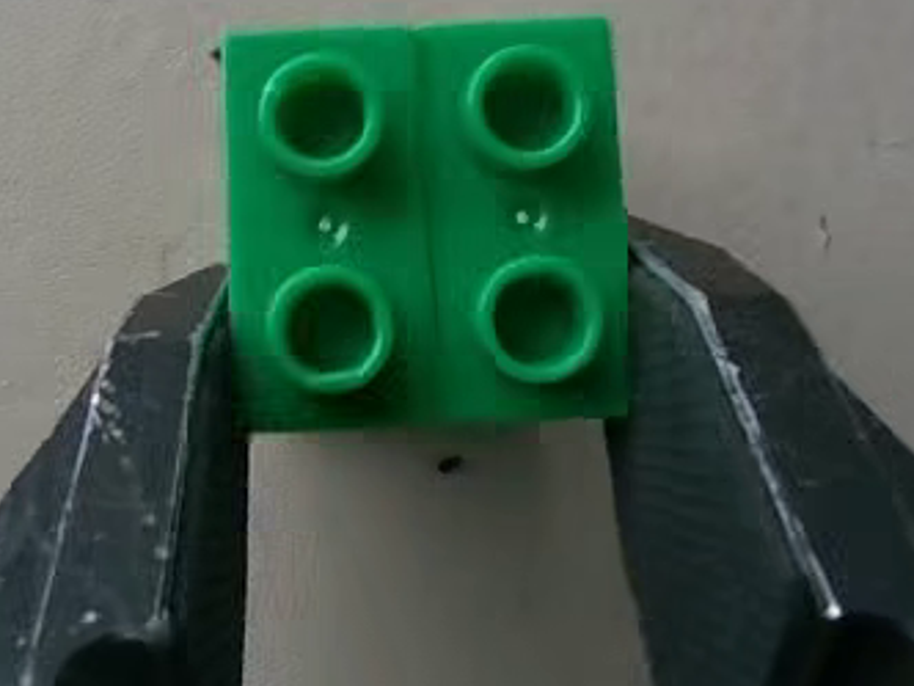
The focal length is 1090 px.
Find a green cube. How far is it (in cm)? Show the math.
Location: (425, 208)
Edge pixels: (418, 31), (434, 422)
Size in pixels = √((434 - 418)² + (422 - 31)²) = 391 px
Physical size ≈ 3.4 cm
Depth = focal length · physical size / size in pixels = 1090 · 3.4 / 391 = 9.5 cm
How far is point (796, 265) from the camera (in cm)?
10.9
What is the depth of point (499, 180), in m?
0.092
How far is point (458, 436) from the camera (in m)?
0.094
